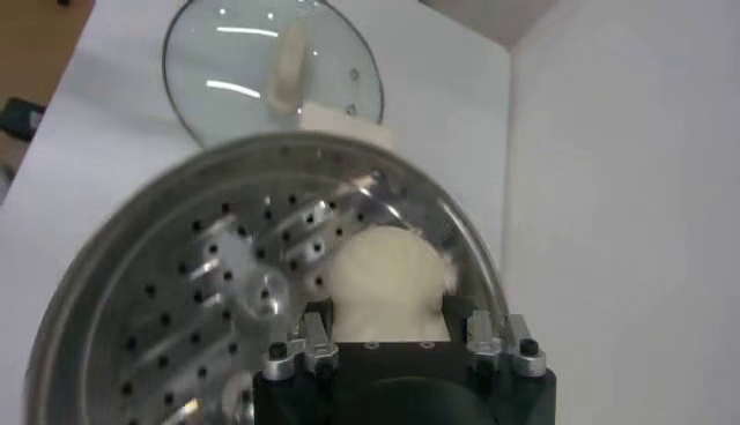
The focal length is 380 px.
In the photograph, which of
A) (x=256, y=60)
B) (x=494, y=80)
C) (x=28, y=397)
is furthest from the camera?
(x=494, y=80)

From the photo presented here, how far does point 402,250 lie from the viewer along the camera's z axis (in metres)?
0.241

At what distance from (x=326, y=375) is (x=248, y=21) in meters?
0.511

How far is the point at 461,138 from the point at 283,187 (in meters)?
0.366

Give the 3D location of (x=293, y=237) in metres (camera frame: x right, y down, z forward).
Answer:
(-0.067, 0.015, 0.320)

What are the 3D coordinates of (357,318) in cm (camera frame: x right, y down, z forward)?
(-0.9, 5.8, 22.6)

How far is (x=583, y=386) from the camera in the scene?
16.89 inches

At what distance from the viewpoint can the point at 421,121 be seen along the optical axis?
57.7 centimetres

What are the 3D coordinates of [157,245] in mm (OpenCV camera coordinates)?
(-156, 19, 274)

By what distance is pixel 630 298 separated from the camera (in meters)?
0.410

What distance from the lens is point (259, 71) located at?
497 millimetres

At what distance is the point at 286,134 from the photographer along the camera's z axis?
10.24 inches

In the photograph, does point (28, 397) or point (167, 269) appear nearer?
point (28, 397)

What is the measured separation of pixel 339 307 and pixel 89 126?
1.221 feet

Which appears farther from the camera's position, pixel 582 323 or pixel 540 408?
pixel 582 323

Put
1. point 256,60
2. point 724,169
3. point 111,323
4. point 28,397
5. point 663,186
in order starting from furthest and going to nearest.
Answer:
point 256,60
point 663,186
point 724,169
point 111,323
point 28,397

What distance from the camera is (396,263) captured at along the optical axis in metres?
0.236

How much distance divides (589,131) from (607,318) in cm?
24.8

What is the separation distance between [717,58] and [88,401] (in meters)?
0.623

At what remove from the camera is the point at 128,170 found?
0.415 m

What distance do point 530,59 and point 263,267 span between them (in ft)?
1.966

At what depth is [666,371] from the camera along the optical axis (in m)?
0.362

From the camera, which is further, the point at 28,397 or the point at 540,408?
the point at 28,397
